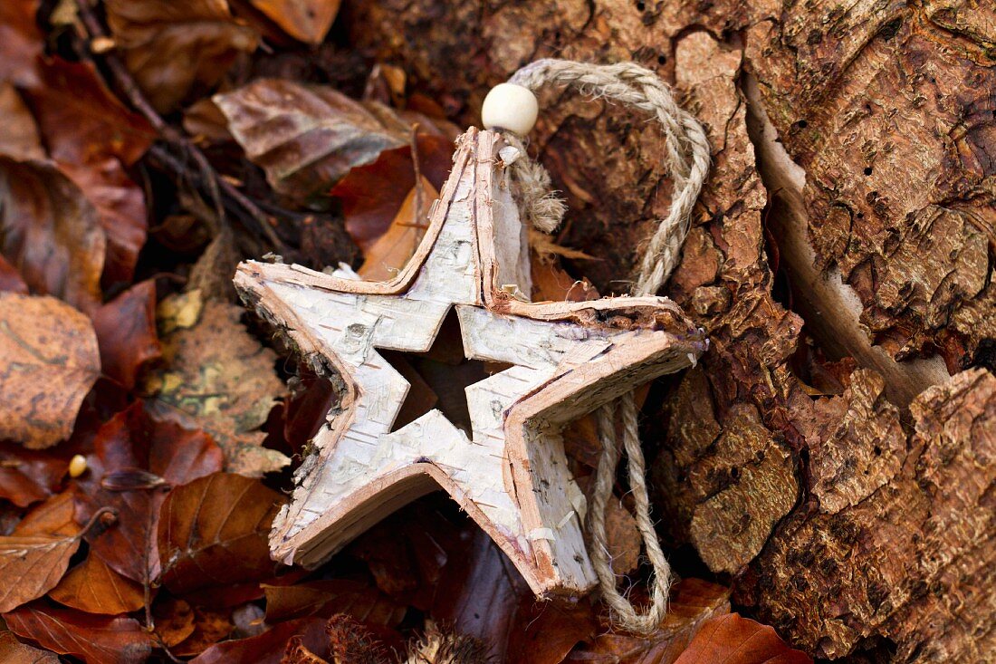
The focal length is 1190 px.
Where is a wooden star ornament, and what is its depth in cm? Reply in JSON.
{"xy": [498, 404], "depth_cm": 20.3}
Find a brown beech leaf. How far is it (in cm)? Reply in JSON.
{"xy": [96, 154], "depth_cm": 28.6}
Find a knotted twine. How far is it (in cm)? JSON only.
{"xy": [645, 283], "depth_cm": 22.2}
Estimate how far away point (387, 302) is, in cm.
21.0
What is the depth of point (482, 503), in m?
0.200
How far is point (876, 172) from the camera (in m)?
0.206
